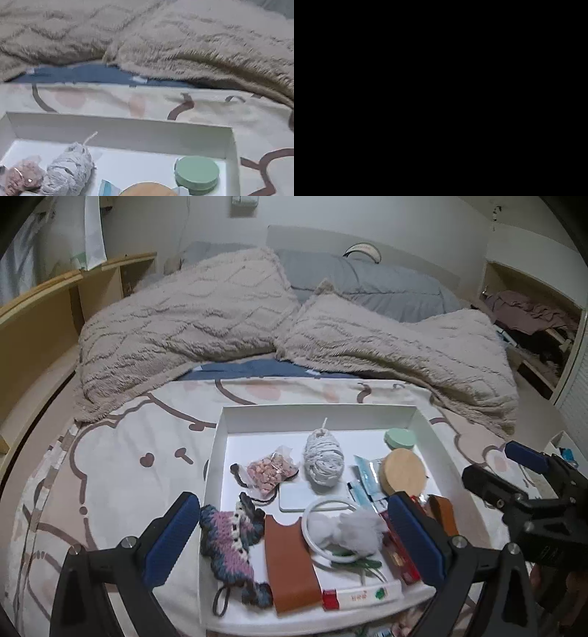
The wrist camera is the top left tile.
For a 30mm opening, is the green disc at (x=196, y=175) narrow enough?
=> no
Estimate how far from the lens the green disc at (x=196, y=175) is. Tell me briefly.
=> Maybe 273mm.
